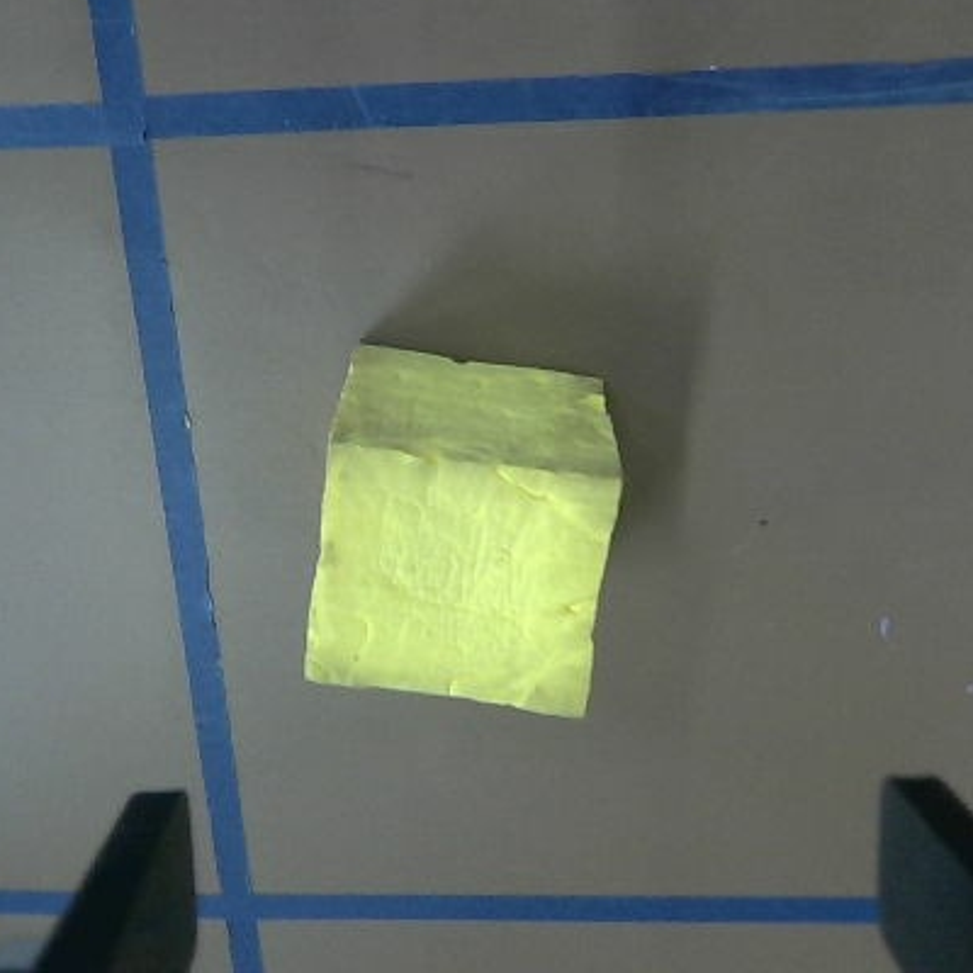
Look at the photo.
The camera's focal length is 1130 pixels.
[request] Measured side to side, is the yellow block located at (468, 563) larger than 9.3 centimetres?
[reply] Nope.
[request] For this image, determine the depth of the yellow block located at (468, 563).
[reply] About 23.4 centimetres.
